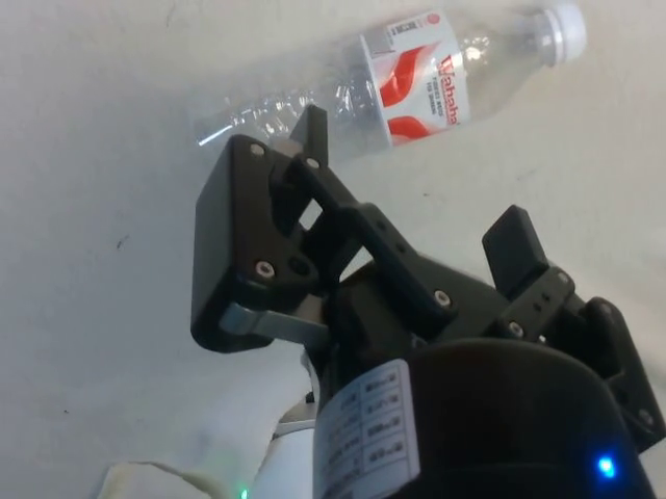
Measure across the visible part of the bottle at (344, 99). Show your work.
Actual size ≈ 22.3 cm
Edges: (201, 145), (584, 24)
Size in the image = √((584 − 201)² + (145 − 24)²) = 402 px
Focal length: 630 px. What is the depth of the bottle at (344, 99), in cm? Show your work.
Depth = focal length × actual size / size in the image = 630 × 22.3 / 402 = 34.9 cm
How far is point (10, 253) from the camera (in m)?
0.47
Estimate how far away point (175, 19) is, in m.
0.37
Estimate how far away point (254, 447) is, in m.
0.60
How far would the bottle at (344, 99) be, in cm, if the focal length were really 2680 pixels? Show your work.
Depth = focal length × actual size / size in the image = 2680 × 22.3 / 402 = 148.7 cm
